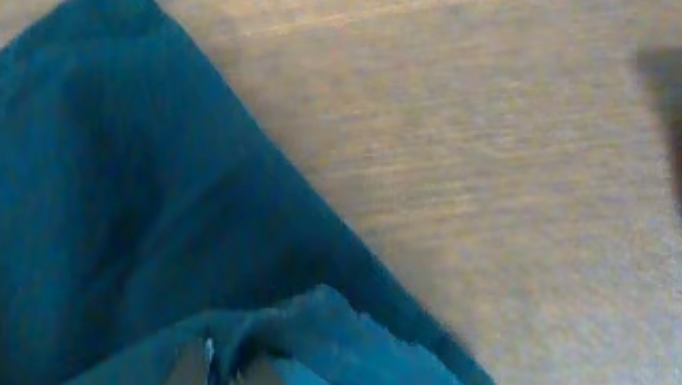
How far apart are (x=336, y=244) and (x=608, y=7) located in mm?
155

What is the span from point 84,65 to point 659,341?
0.914 ft

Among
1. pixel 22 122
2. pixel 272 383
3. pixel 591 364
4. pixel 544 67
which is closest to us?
pixel 272 383

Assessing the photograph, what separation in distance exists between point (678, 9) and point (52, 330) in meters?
0.310

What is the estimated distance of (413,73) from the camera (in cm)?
32.1

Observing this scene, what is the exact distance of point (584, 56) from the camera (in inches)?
12.31

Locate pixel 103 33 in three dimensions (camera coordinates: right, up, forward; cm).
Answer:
(-12.3, 8.2, 34.0)

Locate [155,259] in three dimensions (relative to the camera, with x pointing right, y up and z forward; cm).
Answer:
(-8.6, -3.1, 31.6)

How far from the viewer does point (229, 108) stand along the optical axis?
32.5 centimetres

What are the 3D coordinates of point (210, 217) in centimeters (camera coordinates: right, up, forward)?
(-6.0, -1.1, 31.5)

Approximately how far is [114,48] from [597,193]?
23.1cm

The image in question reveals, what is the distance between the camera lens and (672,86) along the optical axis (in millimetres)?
306

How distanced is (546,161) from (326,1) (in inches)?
4.84

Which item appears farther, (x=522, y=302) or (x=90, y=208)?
(x=90, y=208)

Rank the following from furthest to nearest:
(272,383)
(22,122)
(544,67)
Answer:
(22,122)
(544,67)
(272,383)

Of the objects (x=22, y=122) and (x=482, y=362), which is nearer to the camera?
(x=482, y=362)

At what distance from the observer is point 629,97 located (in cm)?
30.7

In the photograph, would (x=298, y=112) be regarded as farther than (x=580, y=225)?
Yes

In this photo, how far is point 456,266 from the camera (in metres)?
0.305

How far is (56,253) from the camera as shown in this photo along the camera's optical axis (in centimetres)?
32.1

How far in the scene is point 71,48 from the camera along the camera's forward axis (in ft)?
1.114

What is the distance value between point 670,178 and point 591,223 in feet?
0.114

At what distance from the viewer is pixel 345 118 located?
1.057ft
